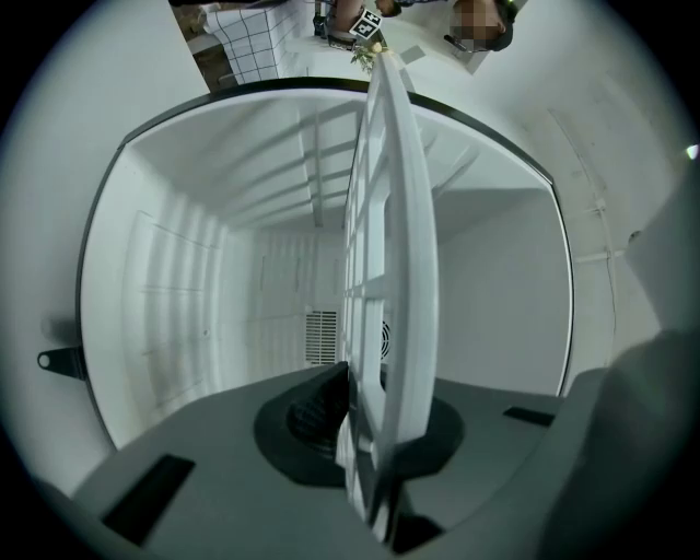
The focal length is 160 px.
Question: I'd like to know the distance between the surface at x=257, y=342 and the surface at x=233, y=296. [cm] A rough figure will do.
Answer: 8 centimeters

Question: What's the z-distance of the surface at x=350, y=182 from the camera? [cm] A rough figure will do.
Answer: 14 centimeters

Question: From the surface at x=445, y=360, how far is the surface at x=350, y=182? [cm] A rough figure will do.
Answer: 30 centimeters

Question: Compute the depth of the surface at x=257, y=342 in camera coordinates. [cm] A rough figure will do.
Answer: 24 centimeters

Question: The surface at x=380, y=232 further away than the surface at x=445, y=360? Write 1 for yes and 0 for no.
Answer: 0

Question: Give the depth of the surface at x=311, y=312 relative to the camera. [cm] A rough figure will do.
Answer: 25 centimeters

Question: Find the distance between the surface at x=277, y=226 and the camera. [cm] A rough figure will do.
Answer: 24 centimeters

